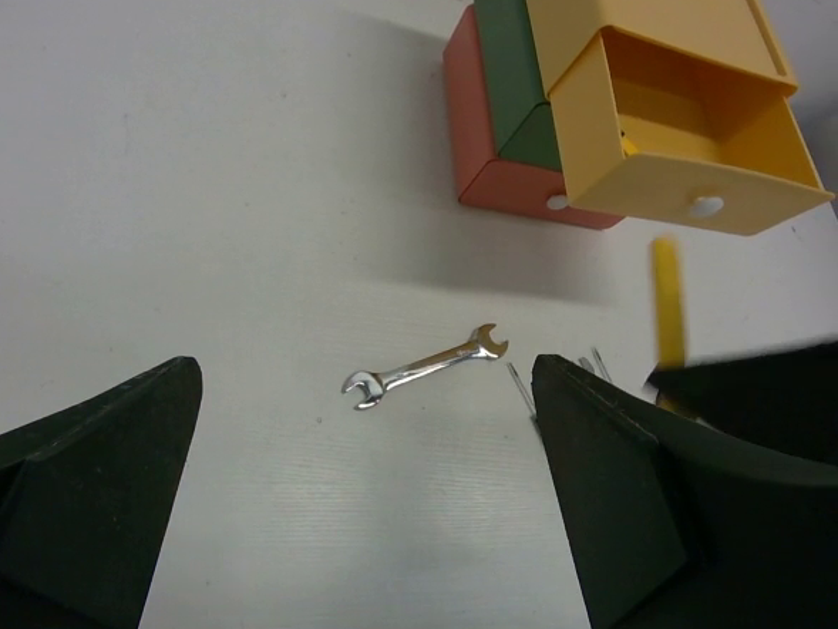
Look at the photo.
<question>To get the yellow drawer at (672, 137) over to the small wrench at (478, 347), would it have to go right or left in the image?</question>
<answer>left</answer>
<question>If the robot picked up the small wrench at (478, 347), which way would it have to carry it in the image to reach the yellow drawer at (672, 137), down or up?</question>
<answer>up</answer>
<question>Is 10 cm forward too far, in the sense that the gripper's fingertips would go past the yellow drawer at (672, 137)?</question>
<answer>no</answer>
